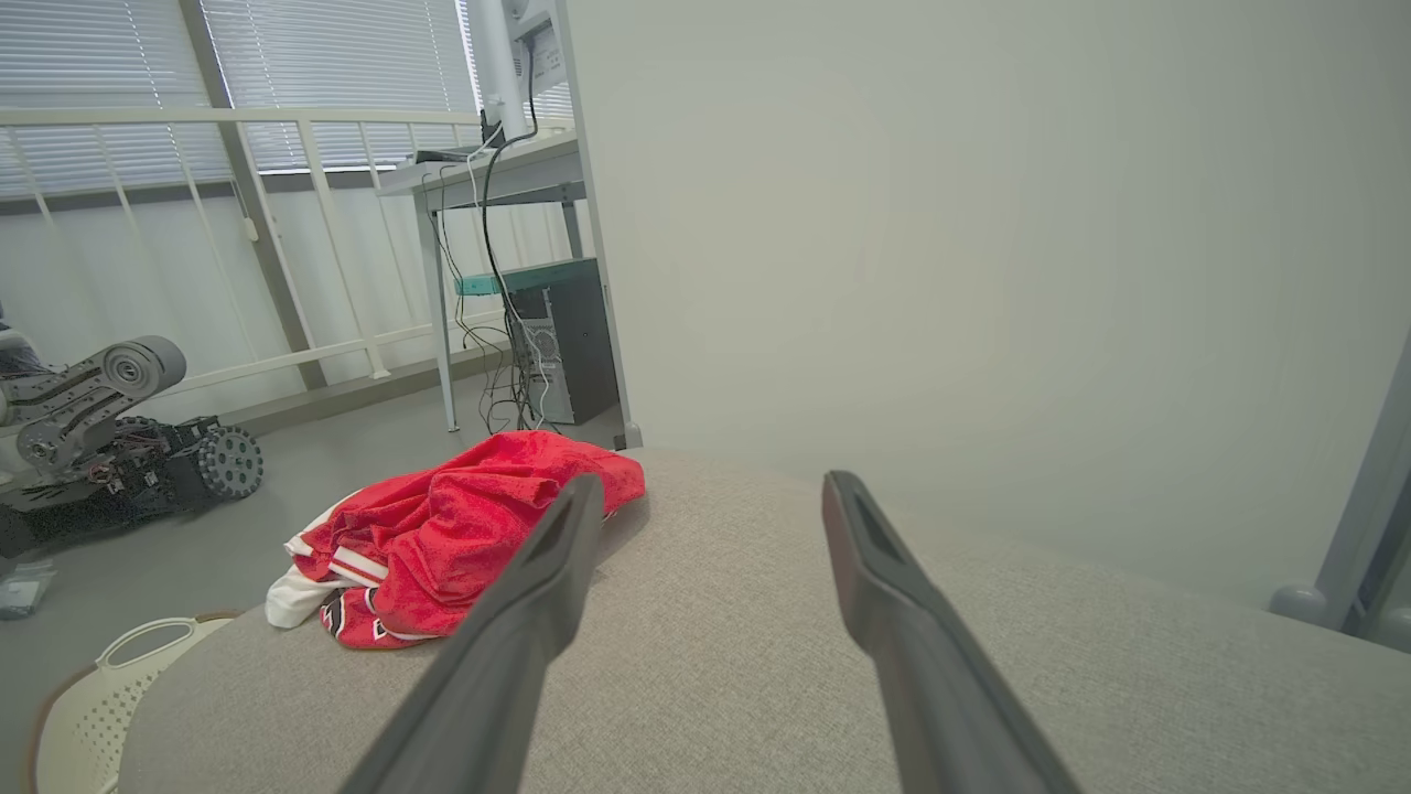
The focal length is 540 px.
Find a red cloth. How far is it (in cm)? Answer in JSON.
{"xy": [423, 536], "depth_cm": 32.8}
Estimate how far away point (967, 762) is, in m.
0.06
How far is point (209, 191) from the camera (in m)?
1.85
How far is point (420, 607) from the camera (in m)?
0.32
